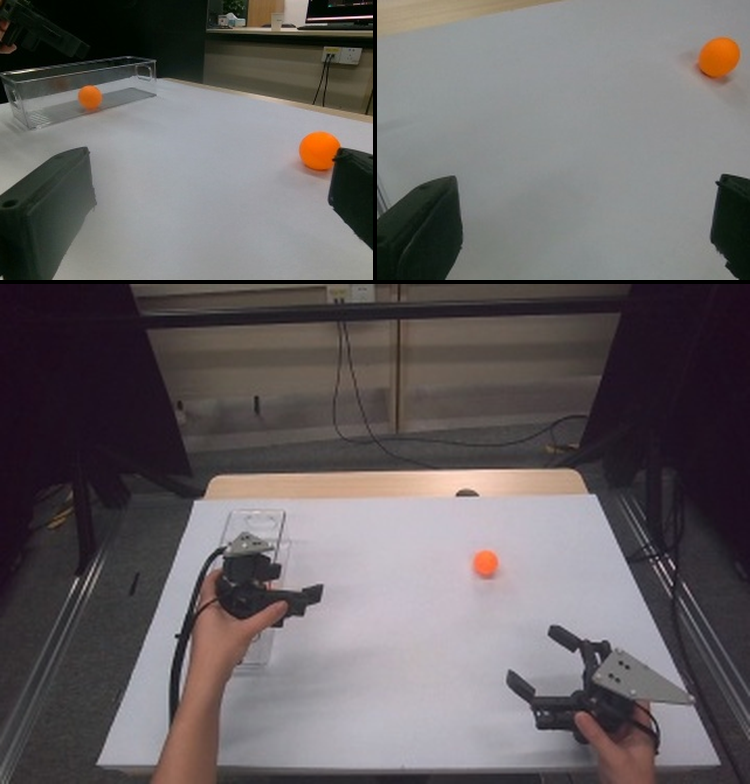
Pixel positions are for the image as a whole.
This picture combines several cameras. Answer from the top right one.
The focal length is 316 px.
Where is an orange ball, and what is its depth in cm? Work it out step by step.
Location: (718, 57)
Opposite edges: (701, 49), (736, 66)
Span in the image = √((736 − 701)² + (66 − 49)²) = 39 px
Physical span ≈ 4.0 cm
Distance from the camera = focal length × physical span ÷ span in the image = 316 × 4.0 ÷ 39 = 32.4 cm
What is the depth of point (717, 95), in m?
0.330
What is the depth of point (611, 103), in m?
0.295
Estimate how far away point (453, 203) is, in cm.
8.8
